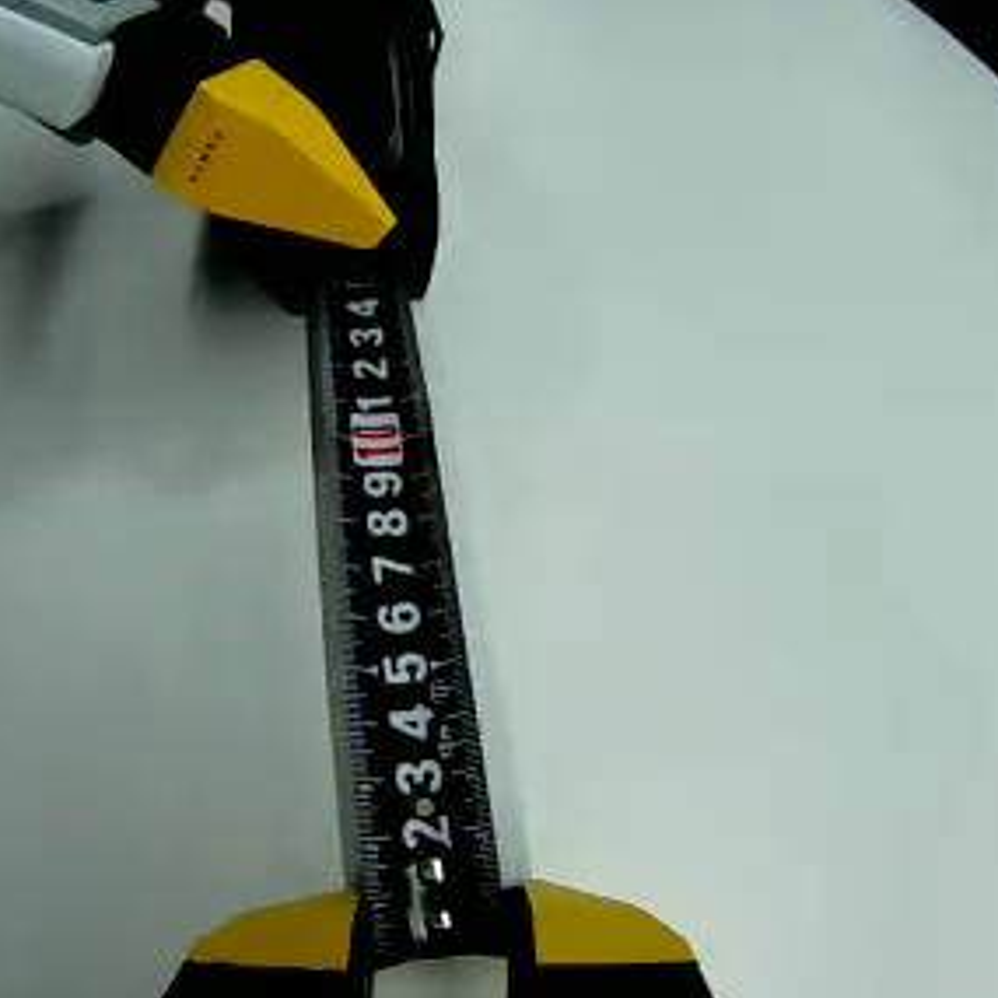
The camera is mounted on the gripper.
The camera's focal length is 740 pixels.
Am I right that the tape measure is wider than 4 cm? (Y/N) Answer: N
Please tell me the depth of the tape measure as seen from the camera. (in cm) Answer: 11.6 cm from the camera.
